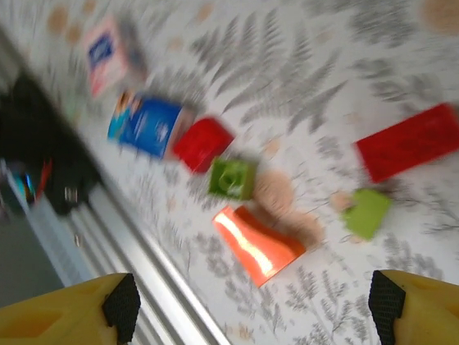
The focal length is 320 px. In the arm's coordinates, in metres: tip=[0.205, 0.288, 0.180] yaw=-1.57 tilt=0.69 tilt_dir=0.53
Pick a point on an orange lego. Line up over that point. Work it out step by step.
Orange lego: at (258, 246)
Going straight down, the gripper lands at: (336, 238)
Gap right in the image ≈ -0.053 m
Gap up in the image ≈ -0.005 m
Image right, in the arm's axes = (cos(yaw), sin(yaw)) = (cos(-1.57), sin(-1.57)) = (0.001, -1.000)
Image up, in the arm's axes = (-sin(yaw), cos(yaw)) = (1.000, 0.001)
Move = gap right · image right + gap up · image up = -0.053 · (0.001, -1.000) + (-0.005) · (1.000, 0.001) = (-0.005, 0.053) m
Target = tip + move = (0.205, 0.288) + (-0.005, 0.053) = (0.200, 0.341) m
Distance to move = √((-0.005)² + 0.053²) = 0.053 m
Lined up before the move (within 0.02 m)? 0.053 ≥ 0.02, so no
